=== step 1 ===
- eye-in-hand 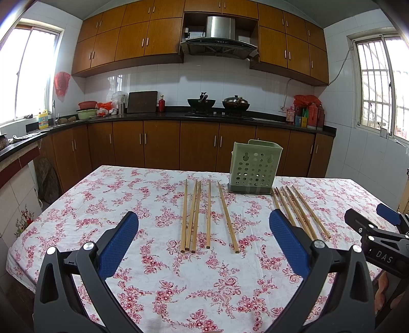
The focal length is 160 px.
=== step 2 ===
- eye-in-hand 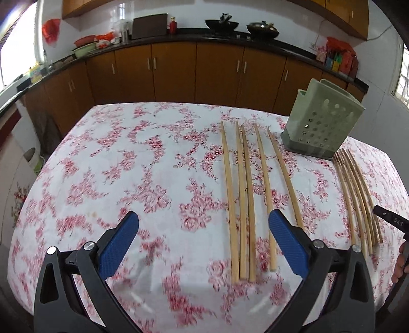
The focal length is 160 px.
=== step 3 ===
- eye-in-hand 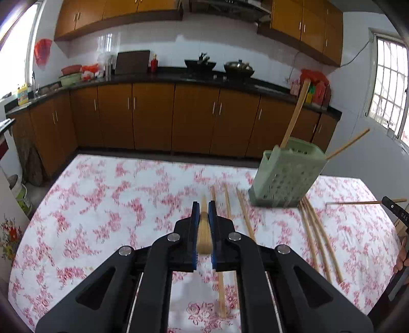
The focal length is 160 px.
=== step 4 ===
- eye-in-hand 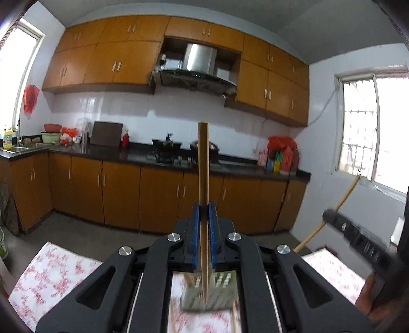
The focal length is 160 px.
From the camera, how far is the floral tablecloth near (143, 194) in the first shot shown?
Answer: 0.39 metres
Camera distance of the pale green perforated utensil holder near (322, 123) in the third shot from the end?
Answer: 0.21 metres
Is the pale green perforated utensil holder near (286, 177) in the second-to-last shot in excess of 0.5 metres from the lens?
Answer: no
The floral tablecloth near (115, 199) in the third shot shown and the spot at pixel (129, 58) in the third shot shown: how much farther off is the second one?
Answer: 1.07 metres
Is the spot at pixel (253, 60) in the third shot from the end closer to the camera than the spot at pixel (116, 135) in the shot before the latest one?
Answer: yes
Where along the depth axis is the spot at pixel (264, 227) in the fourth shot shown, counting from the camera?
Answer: 1.69 metres
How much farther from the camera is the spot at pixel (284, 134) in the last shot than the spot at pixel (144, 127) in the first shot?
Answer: 0.66 metres
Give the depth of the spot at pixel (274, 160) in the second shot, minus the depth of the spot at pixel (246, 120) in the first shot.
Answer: -1.26 metres
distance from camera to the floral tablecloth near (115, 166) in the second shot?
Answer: 0.21 metres
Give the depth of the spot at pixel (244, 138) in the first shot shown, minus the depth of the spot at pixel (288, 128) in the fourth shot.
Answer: -0.60 metres
